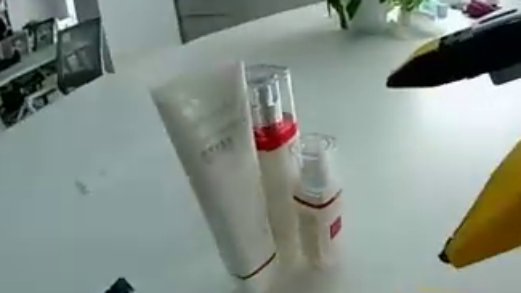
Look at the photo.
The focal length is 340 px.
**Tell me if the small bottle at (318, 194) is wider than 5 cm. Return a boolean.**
False

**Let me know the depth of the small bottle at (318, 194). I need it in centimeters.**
It's about 23.0 cm away.

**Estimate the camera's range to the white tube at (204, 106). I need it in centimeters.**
Its depth is about 17.8 cm.

